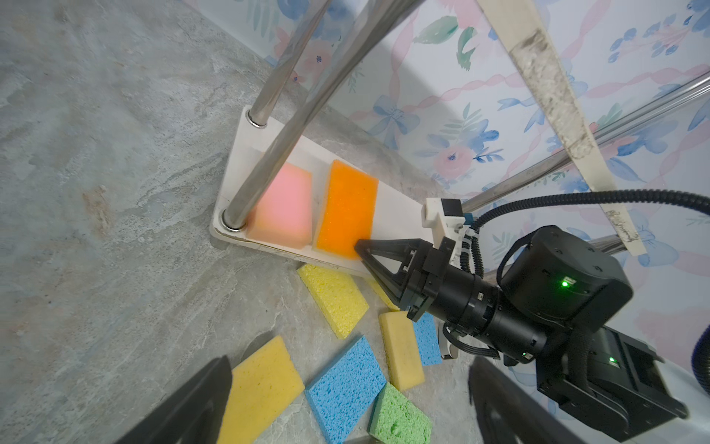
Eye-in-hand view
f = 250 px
In the end effector frame, the vertical misalignment between the approach axis and the green sponge at (400, 424) is 33.2 cm down.
The gripper's remaining advance to be level with the bright yellow sponge at (331, 285) is 24.7 cm.
Along where the gripper points, the separation between its tips and the green sponge at (400, 424) is 14.6 cm.
